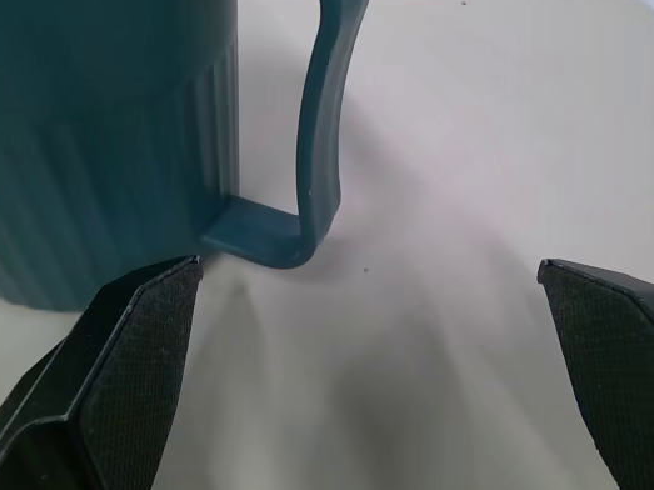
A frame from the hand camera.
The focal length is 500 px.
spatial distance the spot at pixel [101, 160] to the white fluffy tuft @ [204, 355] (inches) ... not visible
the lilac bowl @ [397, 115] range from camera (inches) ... not in frame
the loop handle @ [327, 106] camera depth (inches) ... 3.7
